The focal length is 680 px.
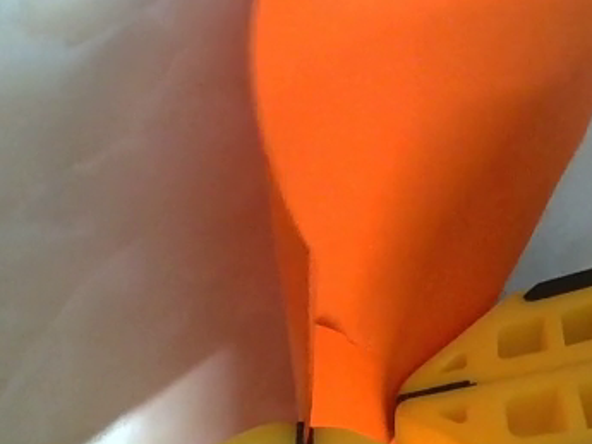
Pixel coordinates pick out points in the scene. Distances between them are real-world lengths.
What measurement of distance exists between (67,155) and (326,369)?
58 mm

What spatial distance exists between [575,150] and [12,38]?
0.13 m

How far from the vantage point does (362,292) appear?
0.410 ft

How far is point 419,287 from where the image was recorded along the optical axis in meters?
0.14

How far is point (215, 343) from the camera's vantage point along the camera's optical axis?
0.364ft

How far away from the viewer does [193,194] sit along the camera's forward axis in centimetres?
10.3

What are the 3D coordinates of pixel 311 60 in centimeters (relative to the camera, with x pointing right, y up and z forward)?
(0.3, 2.6, 11.0)

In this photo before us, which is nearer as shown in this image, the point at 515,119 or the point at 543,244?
the point at 515,119

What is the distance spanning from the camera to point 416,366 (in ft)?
0.46

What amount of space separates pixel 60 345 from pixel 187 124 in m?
0.04

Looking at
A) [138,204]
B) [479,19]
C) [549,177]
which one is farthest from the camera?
[549,177]

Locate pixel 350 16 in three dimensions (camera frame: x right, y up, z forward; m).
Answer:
(0.009, 0.035, 0.113)

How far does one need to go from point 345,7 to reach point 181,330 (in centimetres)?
5.9

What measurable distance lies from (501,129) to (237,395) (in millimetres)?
78

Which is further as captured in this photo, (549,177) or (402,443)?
(549,177)

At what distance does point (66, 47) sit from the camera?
0.284 ft

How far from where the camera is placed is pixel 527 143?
15.0 cm

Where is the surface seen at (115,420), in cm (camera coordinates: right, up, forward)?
(-2.7, -3.0, 10.2)

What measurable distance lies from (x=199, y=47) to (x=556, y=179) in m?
0.10

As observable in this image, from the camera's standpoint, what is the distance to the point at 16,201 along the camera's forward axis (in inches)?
3.40

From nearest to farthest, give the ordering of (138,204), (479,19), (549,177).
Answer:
(138,204)
(479,19)
(549,177)

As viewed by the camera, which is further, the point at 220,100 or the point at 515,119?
the point at 515,119

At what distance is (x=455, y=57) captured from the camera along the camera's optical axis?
0.424 feet
